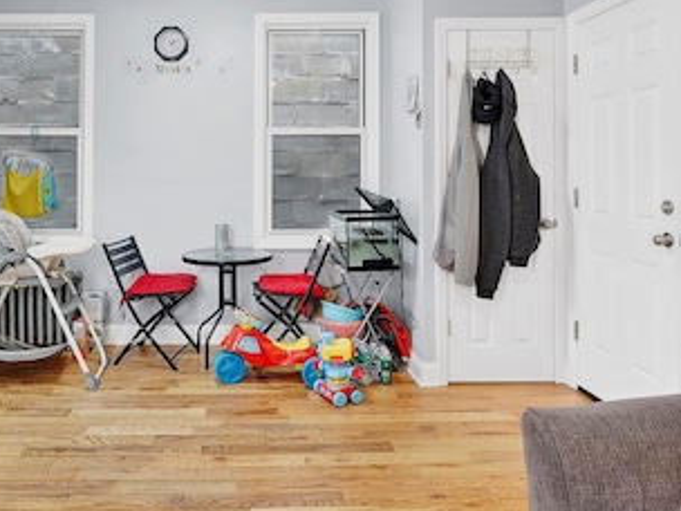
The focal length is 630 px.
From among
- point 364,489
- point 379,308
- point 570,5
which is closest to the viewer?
point 364,489

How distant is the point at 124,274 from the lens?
13.1 ft

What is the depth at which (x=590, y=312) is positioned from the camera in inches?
136

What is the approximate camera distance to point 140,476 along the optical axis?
253 centimetres

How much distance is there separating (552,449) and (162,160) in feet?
11.4

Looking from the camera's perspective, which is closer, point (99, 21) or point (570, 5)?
point (570, 5)

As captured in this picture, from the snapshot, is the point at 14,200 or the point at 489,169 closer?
the point at 489,169

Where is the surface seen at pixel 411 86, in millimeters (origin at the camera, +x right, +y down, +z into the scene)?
(405, -1010, 3636)

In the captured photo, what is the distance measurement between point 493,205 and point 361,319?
3.21 feet

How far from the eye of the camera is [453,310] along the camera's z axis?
3.61m

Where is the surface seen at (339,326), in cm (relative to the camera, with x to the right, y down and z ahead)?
(-2, 38, 366)

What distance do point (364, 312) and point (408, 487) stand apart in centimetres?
141

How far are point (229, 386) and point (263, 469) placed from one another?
3.24ft

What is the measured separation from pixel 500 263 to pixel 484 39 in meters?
1.23

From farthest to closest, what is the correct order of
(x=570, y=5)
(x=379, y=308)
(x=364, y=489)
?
(x=379, y=308) → (x=570, y=5) → (x=364, y=489)

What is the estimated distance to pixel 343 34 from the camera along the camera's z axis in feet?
14.3

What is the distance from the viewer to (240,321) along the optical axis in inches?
147

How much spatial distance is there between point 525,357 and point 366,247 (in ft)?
3.49

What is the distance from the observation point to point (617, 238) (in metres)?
3.14

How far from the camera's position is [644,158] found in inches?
113

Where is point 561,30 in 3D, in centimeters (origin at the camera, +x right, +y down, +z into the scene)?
(120, -125, 340)

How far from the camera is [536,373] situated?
3.72 m
